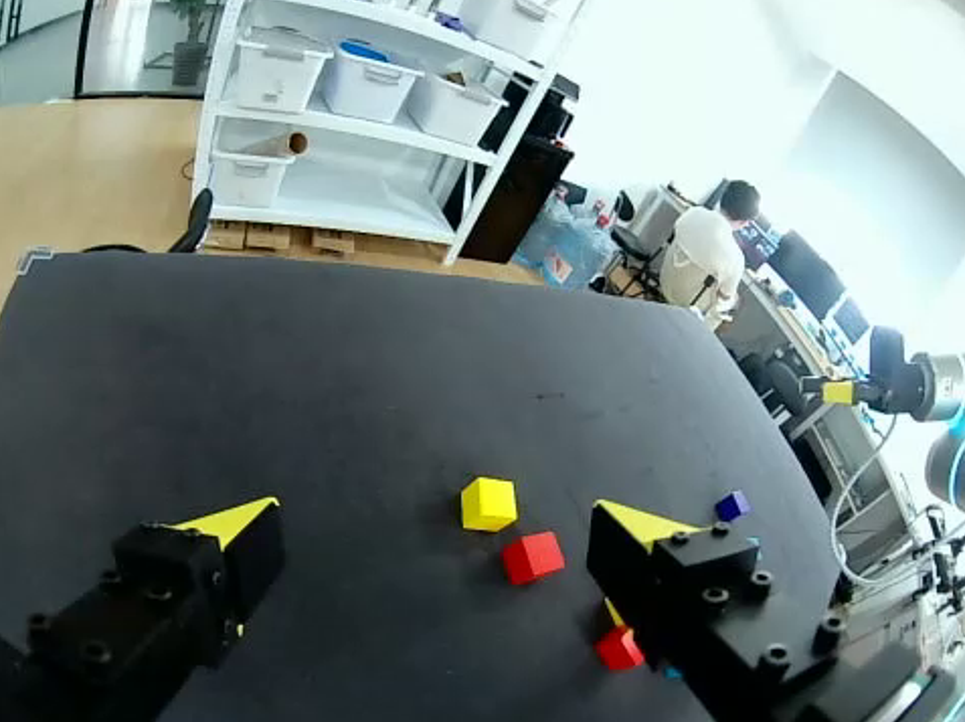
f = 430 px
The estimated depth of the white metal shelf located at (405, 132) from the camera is 138.0 centimeters.
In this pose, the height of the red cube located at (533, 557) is 2.9 centimeters.
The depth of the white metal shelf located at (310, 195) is 165.0 centimeters.
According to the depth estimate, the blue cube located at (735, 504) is 40.4 centimeters from the camera.
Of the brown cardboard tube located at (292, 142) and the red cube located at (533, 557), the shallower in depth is the red cube.
